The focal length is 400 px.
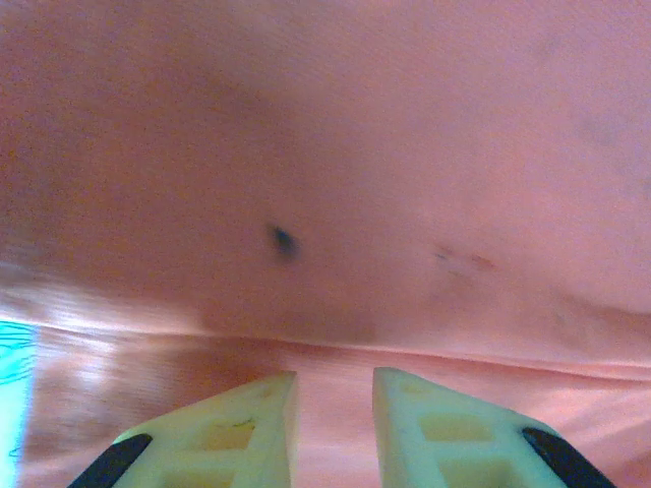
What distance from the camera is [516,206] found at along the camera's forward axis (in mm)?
125

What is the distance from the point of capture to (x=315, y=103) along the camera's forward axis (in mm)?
91

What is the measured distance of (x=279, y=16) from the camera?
0.269 feet

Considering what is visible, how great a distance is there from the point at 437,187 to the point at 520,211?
35 millimetres

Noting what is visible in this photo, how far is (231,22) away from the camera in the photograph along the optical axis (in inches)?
3.11

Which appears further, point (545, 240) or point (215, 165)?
point (545, 240)

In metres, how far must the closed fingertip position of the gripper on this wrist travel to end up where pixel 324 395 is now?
0.029

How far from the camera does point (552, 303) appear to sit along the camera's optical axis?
149mm

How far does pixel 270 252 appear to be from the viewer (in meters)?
0.098

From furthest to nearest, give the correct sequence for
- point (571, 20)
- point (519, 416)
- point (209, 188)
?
1. point (571, 20)
2. point (209, 188)
3. point (519, 416)

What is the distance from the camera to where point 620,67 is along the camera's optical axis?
12.4cm

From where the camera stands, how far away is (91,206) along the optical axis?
8.0 centimetres

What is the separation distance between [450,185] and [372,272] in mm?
33

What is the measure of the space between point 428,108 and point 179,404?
0.100m

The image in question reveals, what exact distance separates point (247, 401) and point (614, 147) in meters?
0.143

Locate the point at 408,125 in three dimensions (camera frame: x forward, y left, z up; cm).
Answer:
(10.2, -2.0, 3.1)

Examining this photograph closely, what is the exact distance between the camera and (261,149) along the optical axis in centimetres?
9.0

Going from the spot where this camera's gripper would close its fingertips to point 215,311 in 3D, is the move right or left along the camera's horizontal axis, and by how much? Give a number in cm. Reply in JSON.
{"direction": "left", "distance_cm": 3.0}

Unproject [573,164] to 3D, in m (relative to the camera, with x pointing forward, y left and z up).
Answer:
(0.129, -0.080, 0.027)

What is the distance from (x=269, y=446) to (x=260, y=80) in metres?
0.071

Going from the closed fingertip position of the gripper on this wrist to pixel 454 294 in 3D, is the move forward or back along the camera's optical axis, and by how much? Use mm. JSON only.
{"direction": "forward", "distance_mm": 33}

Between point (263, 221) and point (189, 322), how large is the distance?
3.1 cm

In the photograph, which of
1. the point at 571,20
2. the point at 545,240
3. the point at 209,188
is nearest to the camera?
the point at 209,188

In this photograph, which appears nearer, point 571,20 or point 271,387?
point 271,387

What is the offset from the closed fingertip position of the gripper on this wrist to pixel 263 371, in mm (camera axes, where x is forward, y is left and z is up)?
(15, 20, -1)

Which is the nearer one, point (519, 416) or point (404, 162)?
point (519, 416)

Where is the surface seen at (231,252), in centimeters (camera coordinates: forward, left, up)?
(9.4, 2.3, -0.2)
